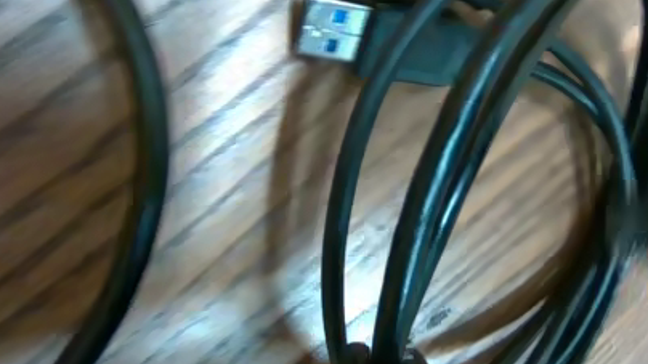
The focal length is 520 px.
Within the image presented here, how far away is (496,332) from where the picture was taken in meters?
0.15

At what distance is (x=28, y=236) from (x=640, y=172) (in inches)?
6.33

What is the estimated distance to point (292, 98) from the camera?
10.8cm

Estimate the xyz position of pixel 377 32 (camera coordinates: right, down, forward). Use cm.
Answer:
(1.1, -3.0, 10.6)

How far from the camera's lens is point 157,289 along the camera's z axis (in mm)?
104

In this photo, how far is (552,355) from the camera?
0.15 meters

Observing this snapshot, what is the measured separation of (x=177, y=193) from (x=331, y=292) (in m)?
0.04

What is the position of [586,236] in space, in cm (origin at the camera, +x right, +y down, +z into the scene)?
(8.4, 1.7, 15.7)

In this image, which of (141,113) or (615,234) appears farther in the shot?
(615,234)

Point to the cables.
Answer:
(422,50)

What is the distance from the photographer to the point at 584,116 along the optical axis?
14.6 centimetres

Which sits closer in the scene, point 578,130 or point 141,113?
point 141,113

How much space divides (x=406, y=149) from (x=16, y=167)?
0.249ft

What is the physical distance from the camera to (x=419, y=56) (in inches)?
4.40

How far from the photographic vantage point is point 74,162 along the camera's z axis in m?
0.09

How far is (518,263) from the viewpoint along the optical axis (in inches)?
5.75

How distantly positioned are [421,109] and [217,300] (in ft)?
0.20
